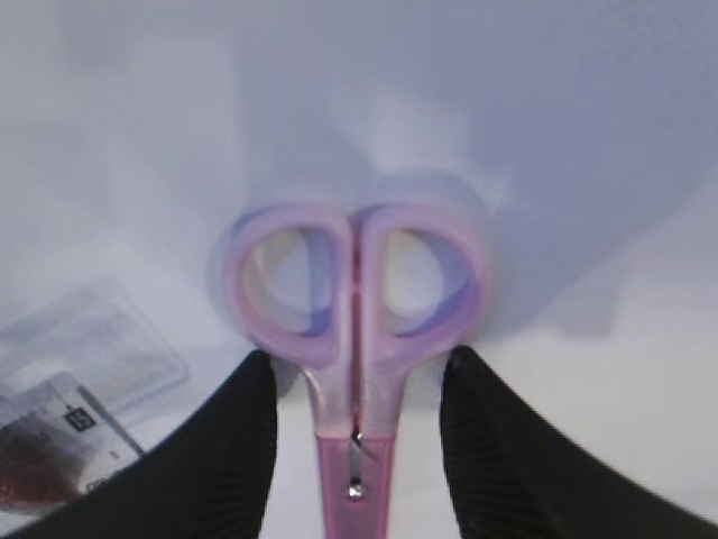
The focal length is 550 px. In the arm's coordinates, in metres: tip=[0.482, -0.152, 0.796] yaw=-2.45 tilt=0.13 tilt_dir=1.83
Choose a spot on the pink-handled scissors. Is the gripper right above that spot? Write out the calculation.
Pink-handled scissors: at (357, 364)
Spot straight below the gripper: (356, 363)
Gap right in the image ≈ 0.001 m
Gap up in the image ≈ 0.001 m
Image right, in the arm's axes = (cos(yaw), sin(yaw)) = (cos(-2.45), sin(-2.45)) = (-0.770, -0.638)
Image up, in the arm's axes = (-sin(yaw), cos(yaw)) = (0.638, -0.770)
Move = gap right * image right + gap up * image up = 0.001 * (-0.770, -0.638) + 0.001 * (0.638, -0.770) = (0.000, -0.001) m
Target = tip + move = (0.482, -0.152) + (0.000, -0.001) = (0.482, -0.153) m
Distance to move = sqrt(0.000^2 + (-0.001)^2) = 0.001 m
Lined up (within 0.02 m)? 0.001 < 0.02, so yes
